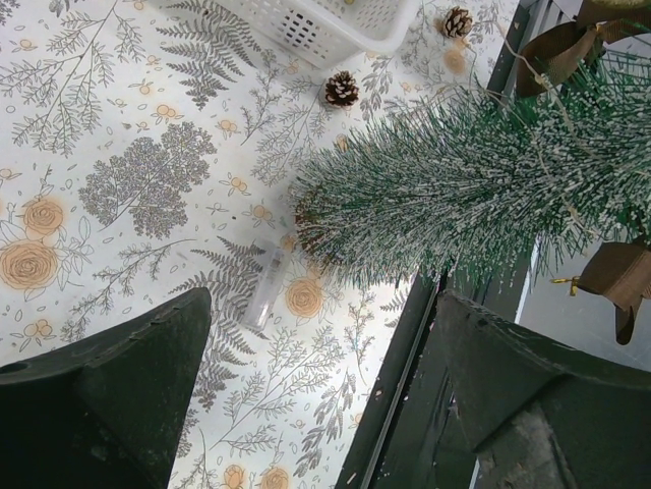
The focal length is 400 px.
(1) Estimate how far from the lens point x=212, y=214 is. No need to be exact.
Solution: 38 cm.
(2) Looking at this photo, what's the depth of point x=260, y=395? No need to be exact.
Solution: 37 cm.
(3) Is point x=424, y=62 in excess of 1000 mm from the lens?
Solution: No.
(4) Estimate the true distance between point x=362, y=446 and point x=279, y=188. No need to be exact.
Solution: 28 cm.
